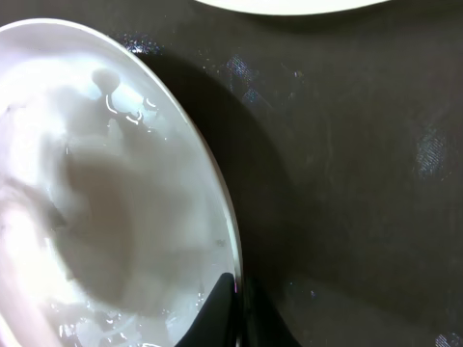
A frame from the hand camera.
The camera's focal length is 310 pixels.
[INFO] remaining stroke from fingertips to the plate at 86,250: 39 millimetres.
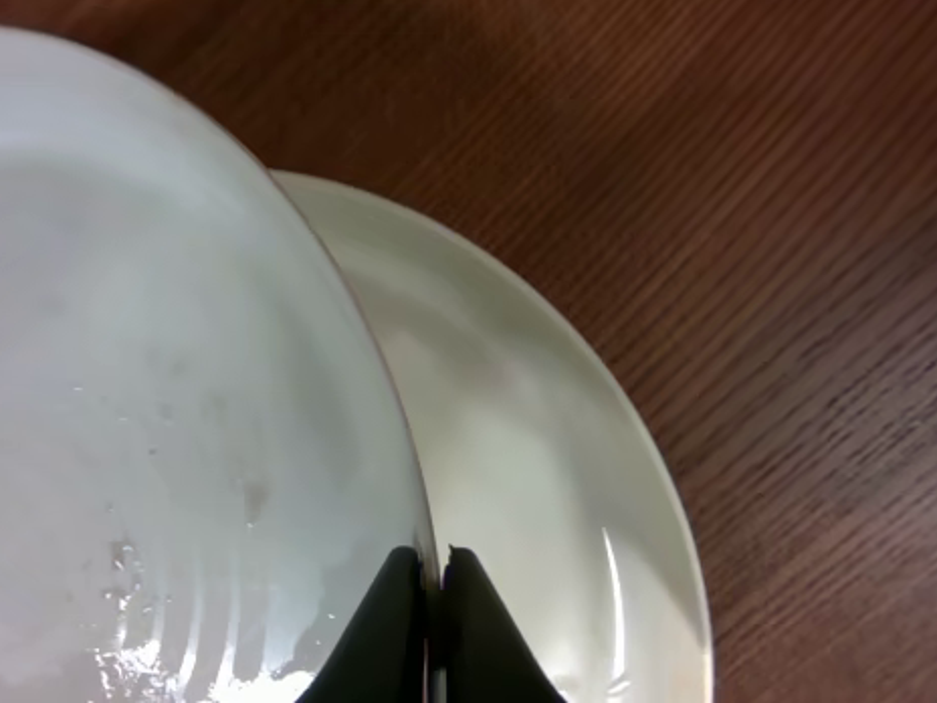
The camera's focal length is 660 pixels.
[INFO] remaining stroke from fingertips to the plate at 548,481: 45 millimetres.
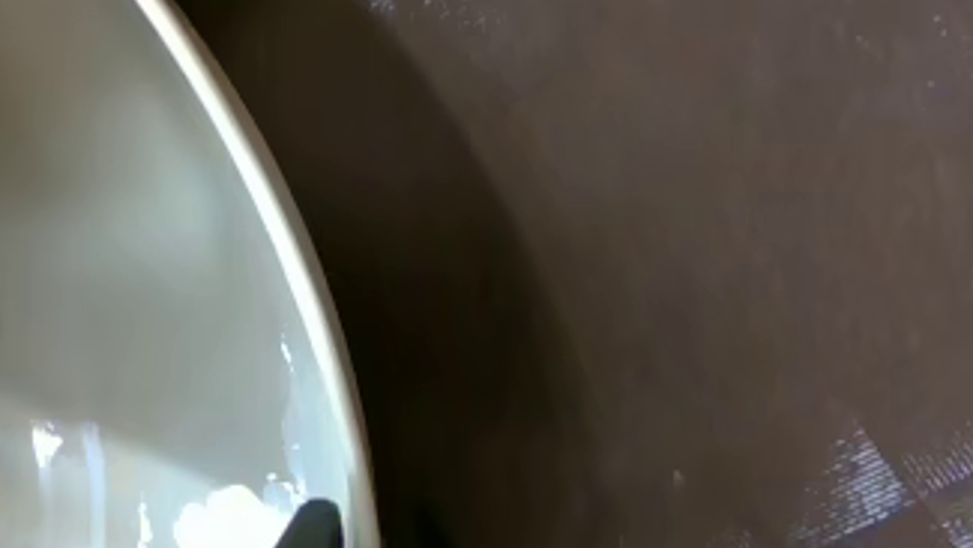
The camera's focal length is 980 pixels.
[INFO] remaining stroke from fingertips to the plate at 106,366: 20 millimetres.
